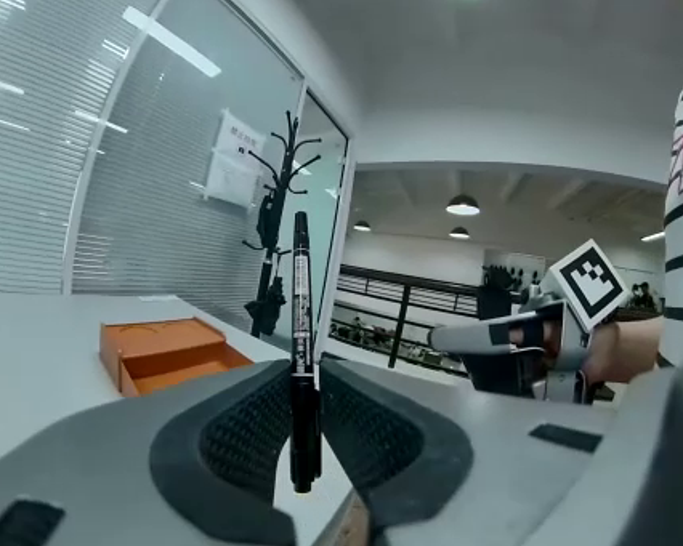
Can you tell me which is farther away, the surface at 242,192 or the slim black marker pen at 300,313?
The surface at 242,192.
Can you tell me which is farther away, the surface at 480,122 or the surface at 438,184?
The surface at 438,184.
Can you tell me which is farther away, the surface at 153,157 or the surface at 189,359?
The surface at 153,157.
Can you tell me which is farther away, the surface at 149,405 or the surface at 486,303?
The surface at 486,303.
What's the straight distance from the slim black marker pen at 300,313 over to the surface at 438,184 (millimetres)?
Approx. 5361 mm.
